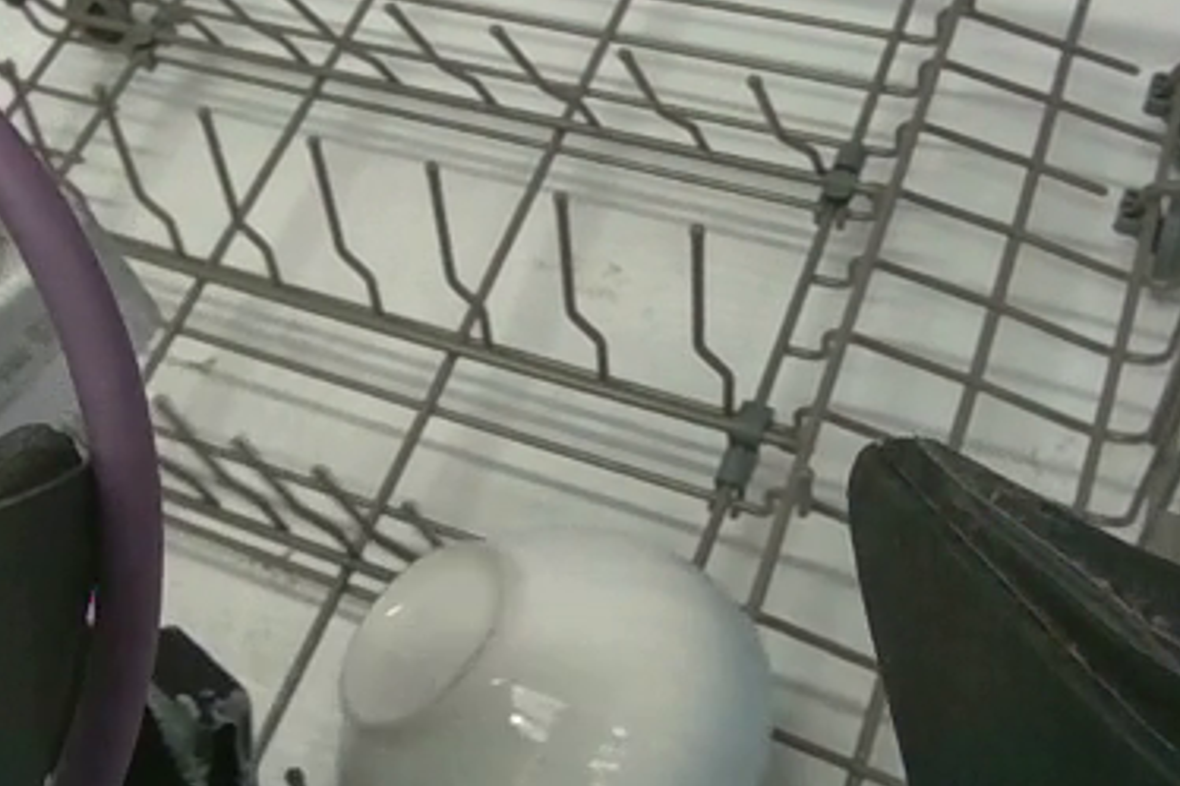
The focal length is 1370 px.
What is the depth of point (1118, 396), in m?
0.457
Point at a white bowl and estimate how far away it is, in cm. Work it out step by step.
Position in the image: (553, 759)
Endpoints: (339, 763), (765, 763)
Size in pixels = 765 - 339 = 426 px
Actual size ≈ 10.2 cm
Distance = focal length * actual size / size in pixels = 1370 * 10.2 / 426 = 32.8 cm
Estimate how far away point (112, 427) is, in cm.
13.7
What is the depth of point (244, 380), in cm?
54.1
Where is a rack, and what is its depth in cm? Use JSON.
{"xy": [626, 203], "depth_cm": 54.1}
